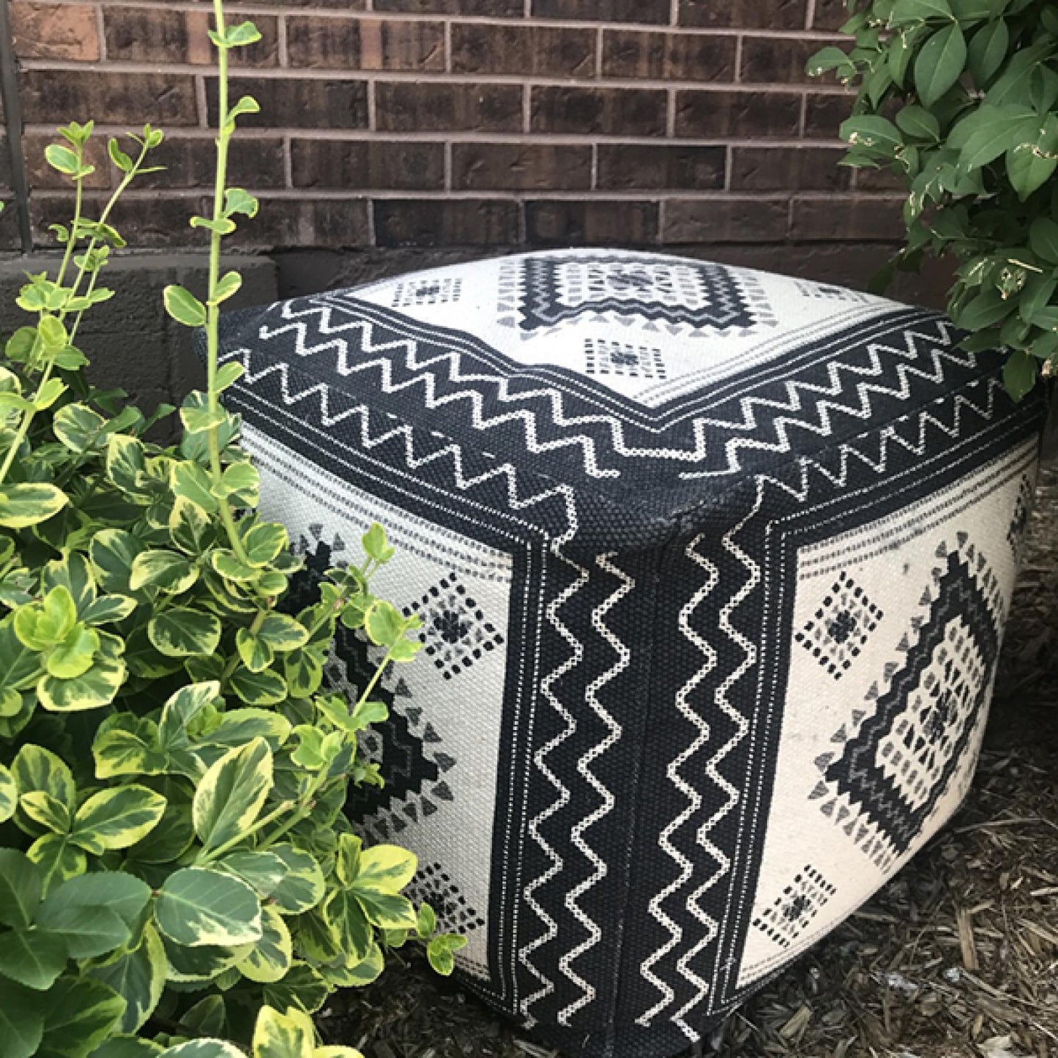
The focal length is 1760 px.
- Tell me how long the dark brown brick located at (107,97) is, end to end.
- Roughly 0.20 m.
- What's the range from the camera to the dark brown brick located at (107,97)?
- Depth: 2.00 m.
